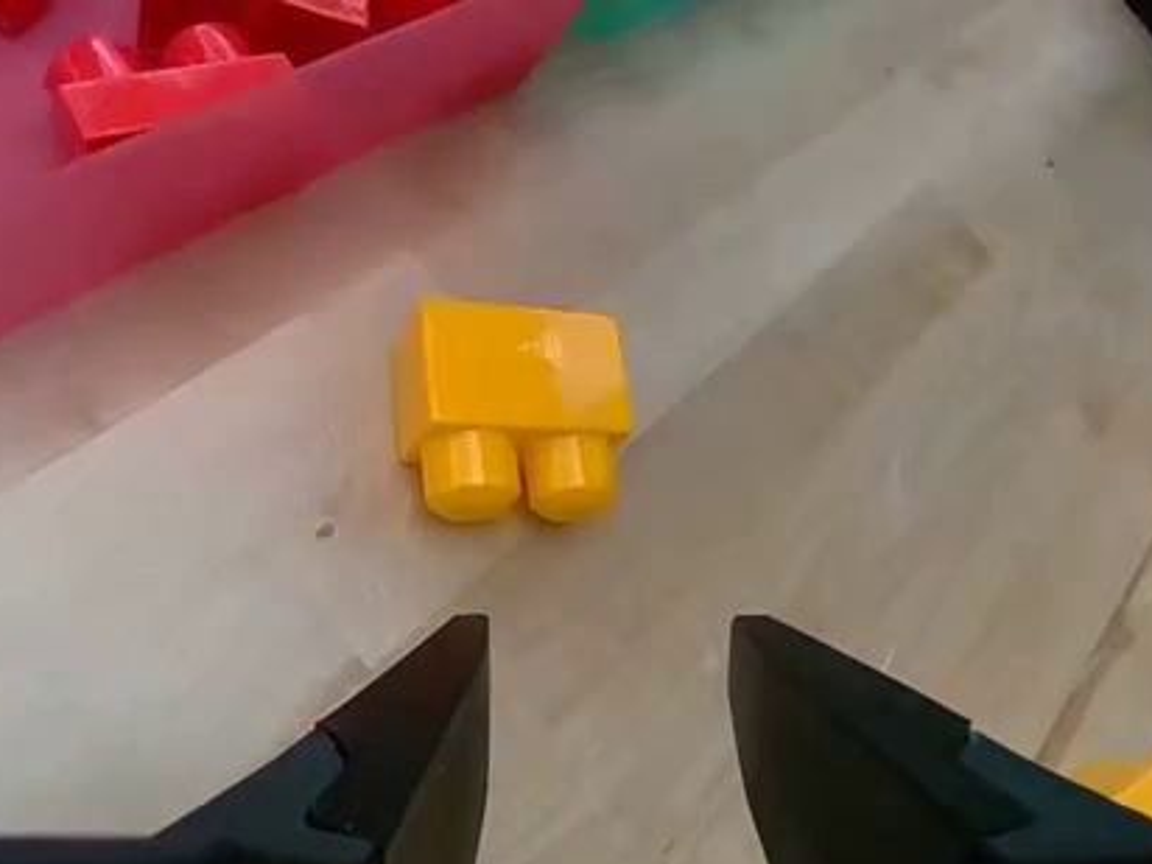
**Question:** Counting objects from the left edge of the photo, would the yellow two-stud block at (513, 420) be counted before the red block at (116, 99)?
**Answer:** no

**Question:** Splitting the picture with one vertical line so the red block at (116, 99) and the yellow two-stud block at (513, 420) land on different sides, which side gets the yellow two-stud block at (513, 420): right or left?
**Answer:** right

